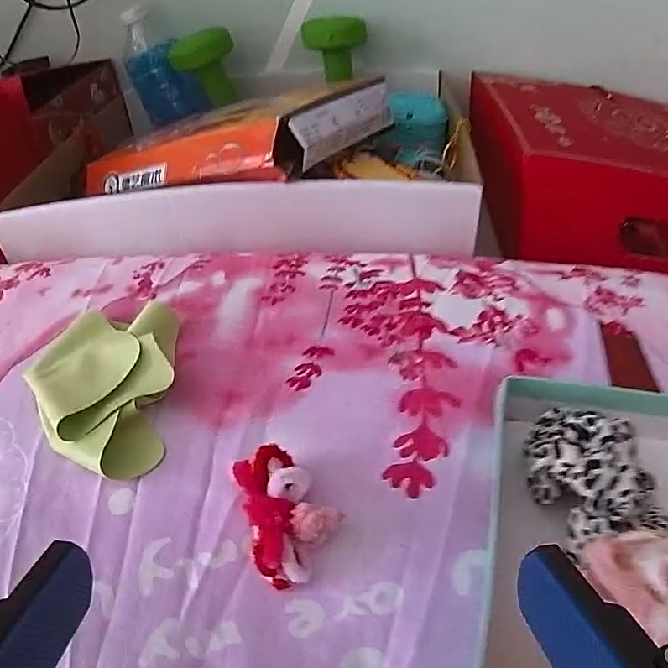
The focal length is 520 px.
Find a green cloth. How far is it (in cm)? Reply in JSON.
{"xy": [97, 373], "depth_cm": 25.5}
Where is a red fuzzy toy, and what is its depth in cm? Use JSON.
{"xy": [284, 524], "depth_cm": 19.7}
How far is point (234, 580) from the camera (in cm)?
20.2
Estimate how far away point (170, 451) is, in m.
0.246
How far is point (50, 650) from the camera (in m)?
0.082
